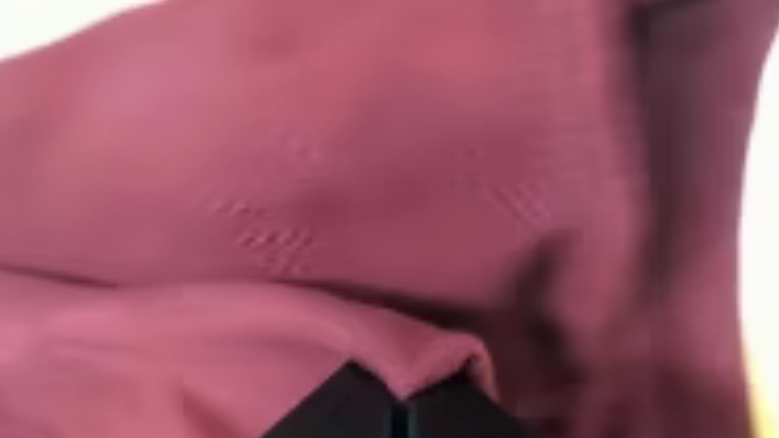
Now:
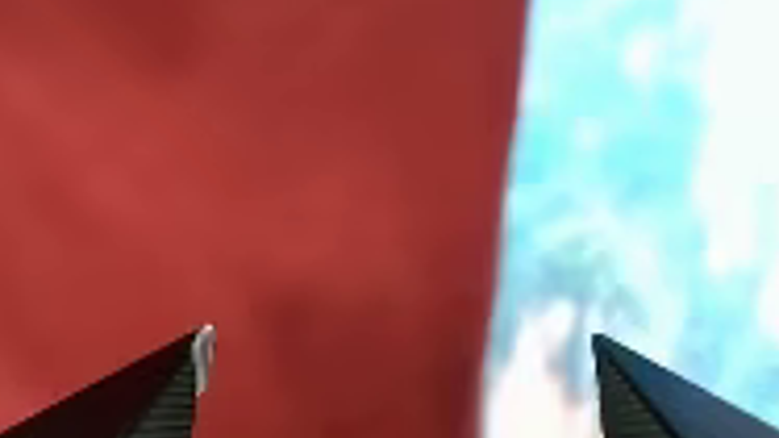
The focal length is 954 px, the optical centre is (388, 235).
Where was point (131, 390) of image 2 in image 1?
on the gripper
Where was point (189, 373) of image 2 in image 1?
on the gripper
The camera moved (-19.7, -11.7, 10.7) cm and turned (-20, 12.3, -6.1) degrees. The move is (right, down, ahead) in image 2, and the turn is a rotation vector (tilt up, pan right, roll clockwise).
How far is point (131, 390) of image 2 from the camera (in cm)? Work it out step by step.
Match in image 1: it moves with the camera, so can't triangulate
Depth ≈ 16.4 cm
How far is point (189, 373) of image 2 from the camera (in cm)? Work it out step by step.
Match in image 1: it moves with the camera, so can't triangulate
Depth ≈ 18.4 cm
